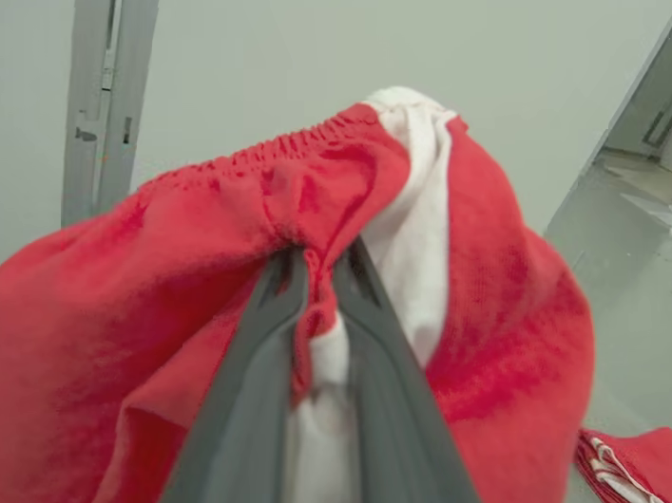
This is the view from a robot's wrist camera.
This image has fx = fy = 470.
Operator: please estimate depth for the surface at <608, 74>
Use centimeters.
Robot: Somewhere near 92.1 centimeters.
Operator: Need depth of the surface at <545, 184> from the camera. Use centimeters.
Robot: The surface at <545, 184> sits about 104.6 centimeters away.
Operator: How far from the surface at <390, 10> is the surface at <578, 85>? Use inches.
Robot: Looks like 19.2 inches.
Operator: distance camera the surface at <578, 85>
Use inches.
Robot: Close to 35.3 inches.
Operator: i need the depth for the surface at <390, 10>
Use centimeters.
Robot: It's 60.7 centimeters away.
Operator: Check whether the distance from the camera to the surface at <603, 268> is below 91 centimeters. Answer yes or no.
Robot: no
